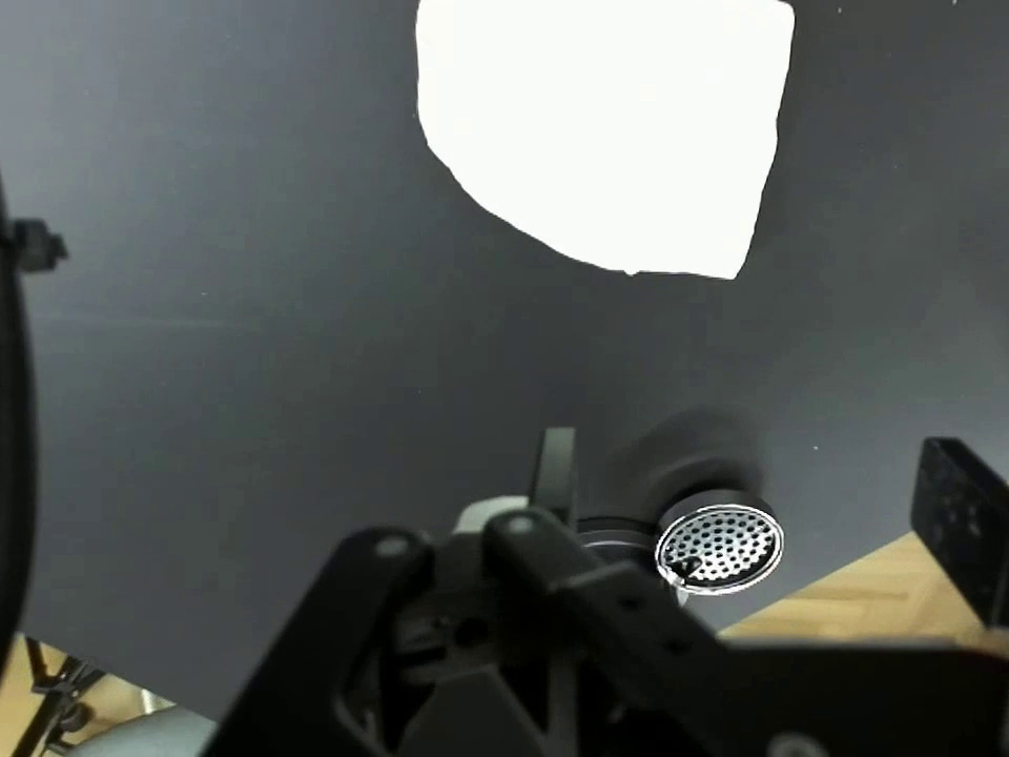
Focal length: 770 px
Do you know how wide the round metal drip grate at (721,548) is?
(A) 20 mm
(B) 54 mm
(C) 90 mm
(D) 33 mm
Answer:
C
